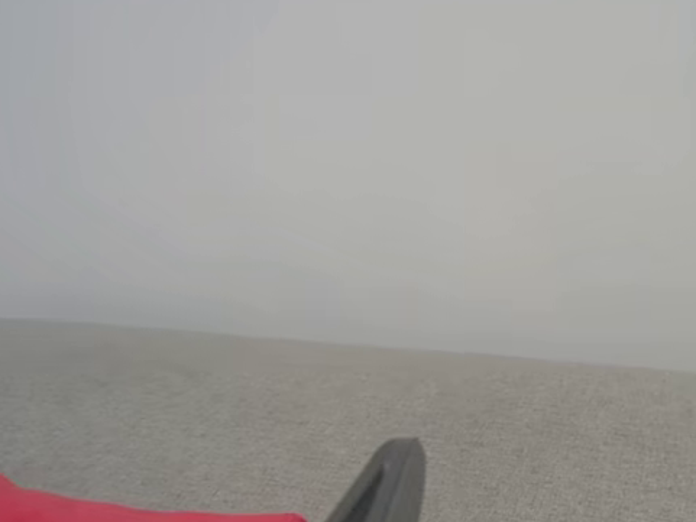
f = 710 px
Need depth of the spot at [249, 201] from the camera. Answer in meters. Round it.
0.68 meters.

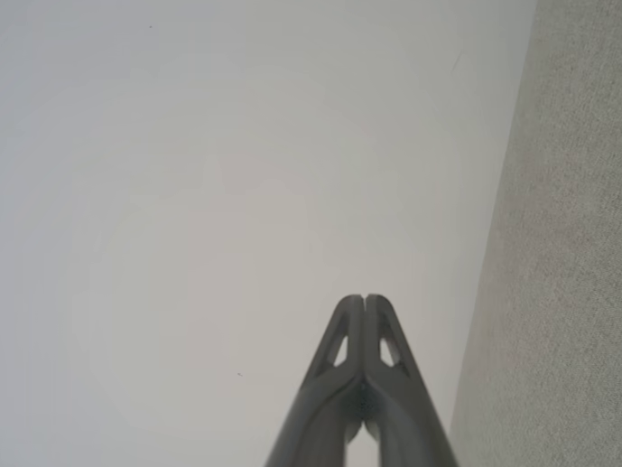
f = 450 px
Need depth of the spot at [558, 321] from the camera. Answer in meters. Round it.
0.24 meters.

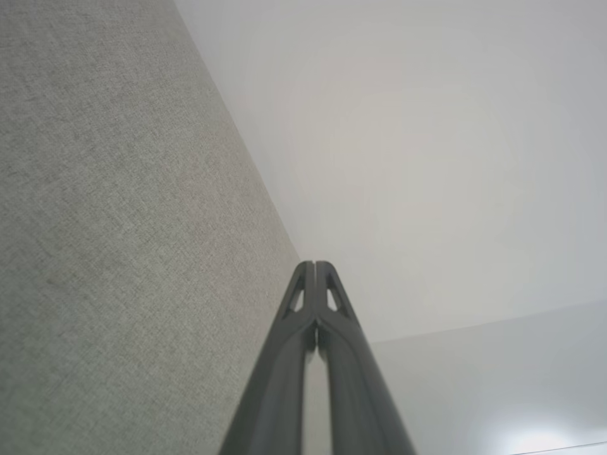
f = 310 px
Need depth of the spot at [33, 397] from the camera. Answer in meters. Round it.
0.13 meters.

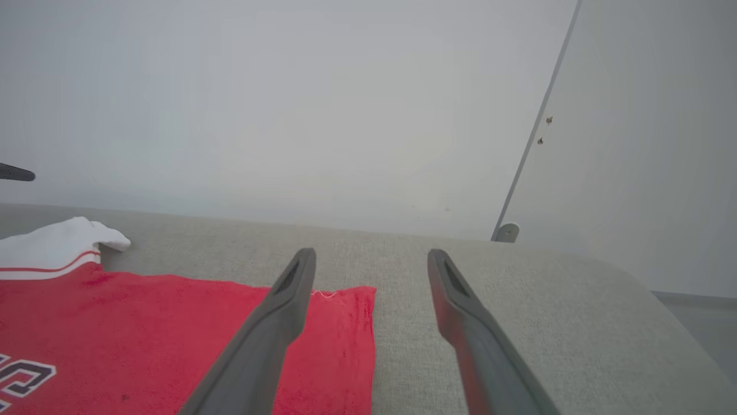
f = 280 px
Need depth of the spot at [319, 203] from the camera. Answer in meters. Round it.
0.54 meters.

